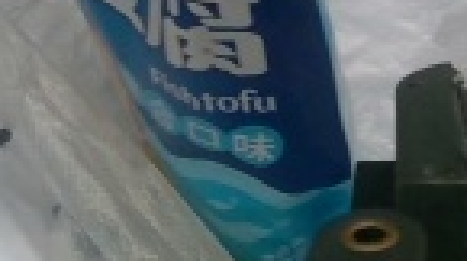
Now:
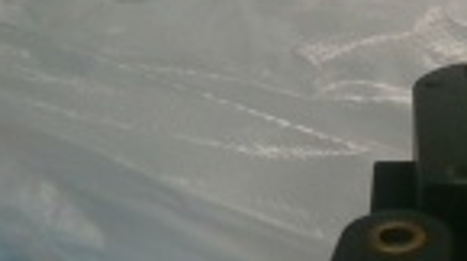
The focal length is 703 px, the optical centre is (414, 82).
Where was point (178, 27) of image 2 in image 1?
[402, 11]
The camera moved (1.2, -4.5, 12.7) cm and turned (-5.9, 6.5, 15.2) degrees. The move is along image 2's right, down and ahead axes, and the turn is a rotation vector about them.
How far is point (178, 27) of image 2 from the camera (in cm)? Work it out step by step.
Same point in image 1: (402, 11)
Lens distortion: small
Corrected for the turn = (402, 11) rotated by (5.9, -6.5, -15.2) degrees = (293, -47)
Parallax in x = 293 - 178 = 115 px
Pixels from centre = 293 - 414 = -121 px
Depth = (focal length * move right - pixels from centre * move ahead) / parallax = (703 * 1.2 - (-121) * 12.7) / 115 = (843.6 - (-1536.7)) / 115 = 2380.3 / 115 = 20.7 cm
